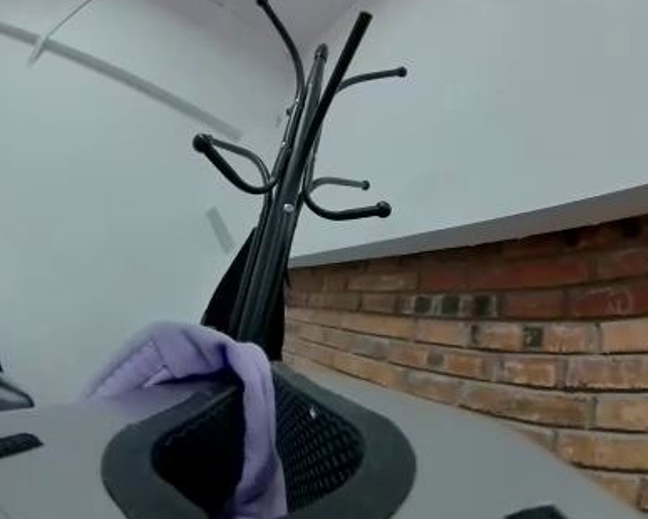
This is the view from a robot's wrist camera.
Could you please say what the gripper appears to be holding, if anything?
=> The gripper does not appear to be holding anything that can be clearly seen.
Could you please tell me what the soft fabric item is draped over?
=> The purple cloth is draped over the rim of a dark opening in the grey surface.
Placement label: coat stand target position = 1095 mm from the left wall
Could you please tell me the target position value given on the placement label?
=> The placement label gives a target position of 1095 mm from the left wall.
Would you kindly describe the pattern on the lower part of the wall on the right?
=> It has rows of reddish-brown and tan bricks separated by mortar lines.
Let me know the depth of the rack @ (295, 178).
=> 12.2 inches
